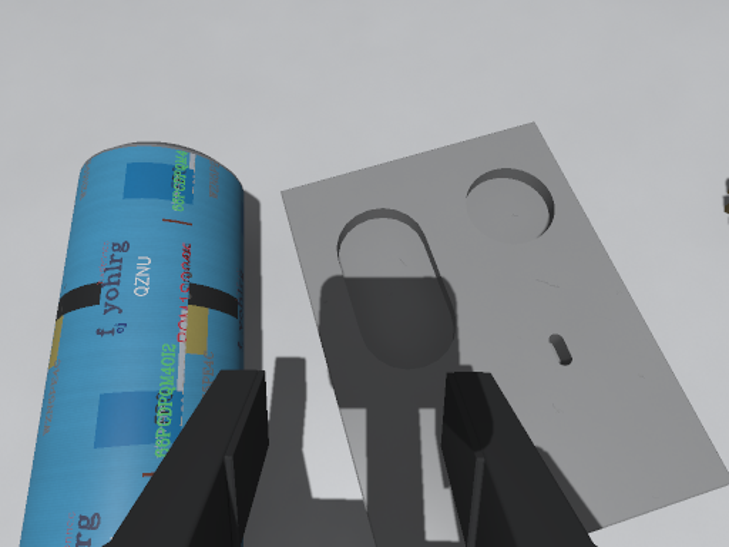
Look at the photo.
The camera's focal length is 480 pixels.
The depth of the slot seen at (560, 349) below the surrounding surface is 0.9cm.
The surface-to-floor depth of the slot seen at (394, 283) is 0.7cm.
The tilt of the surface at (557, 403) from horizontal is 0 degrees.
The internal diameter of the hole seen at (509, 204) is 2.9cm.
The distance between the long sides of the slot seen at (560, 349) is 0.4cm.
